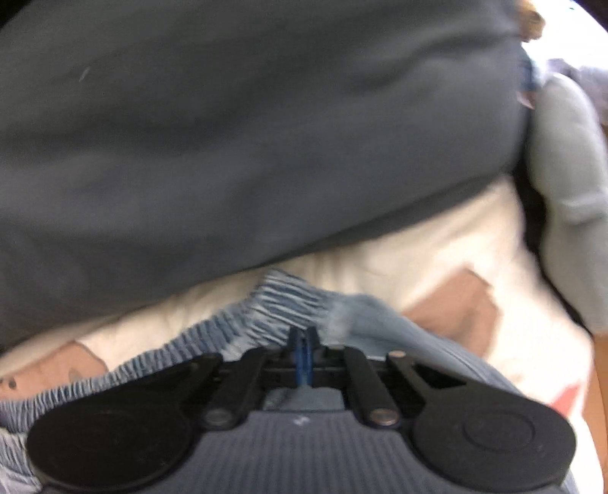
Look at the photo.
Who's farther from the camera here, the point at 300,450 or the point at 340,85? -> the point at 340,85
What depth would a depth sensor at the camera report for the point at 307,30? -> approximately 6.3 centimeters
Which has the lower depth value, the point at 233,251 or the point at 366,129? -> the point at 366,129
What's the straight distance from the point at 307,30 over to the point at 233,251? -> approximately 9.3 centimeters
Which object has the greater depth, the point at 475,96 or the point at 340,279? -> the point at 340,279
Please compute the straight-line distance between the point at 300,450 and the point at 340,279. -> approximately 14.7 centimeters
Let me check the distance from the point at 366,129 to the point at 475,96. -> approximately 6.9 centimeters
